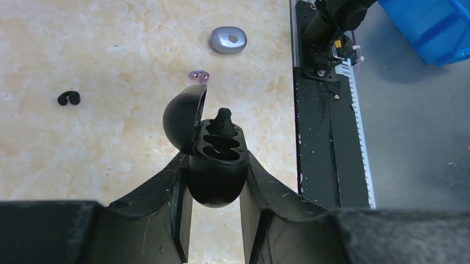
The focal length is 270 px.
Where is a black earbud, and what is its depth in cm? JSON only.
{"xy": [74, 98], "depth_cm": 35.0}
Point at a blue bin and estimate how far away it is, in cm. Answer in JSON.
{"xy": [423, 1], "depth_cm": 55.8}
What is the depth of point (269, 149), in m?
0.403
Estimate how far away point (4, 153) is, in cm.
30.6
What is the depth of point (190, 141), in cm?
10.8
